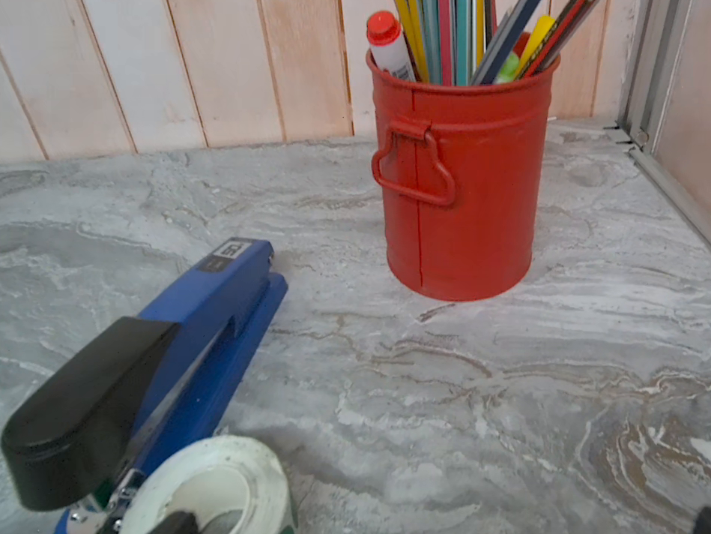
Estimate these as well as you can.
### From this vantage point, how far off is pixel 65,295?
34.1 cm

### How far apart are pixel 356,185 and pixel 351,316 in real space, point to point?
14.1 cm

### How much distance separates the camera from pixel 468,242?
25.8 cm

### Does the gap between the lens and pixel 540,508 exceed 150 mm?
yes

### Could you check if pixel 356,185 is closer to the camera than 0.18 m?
no

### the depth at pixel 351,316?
29.0 cm

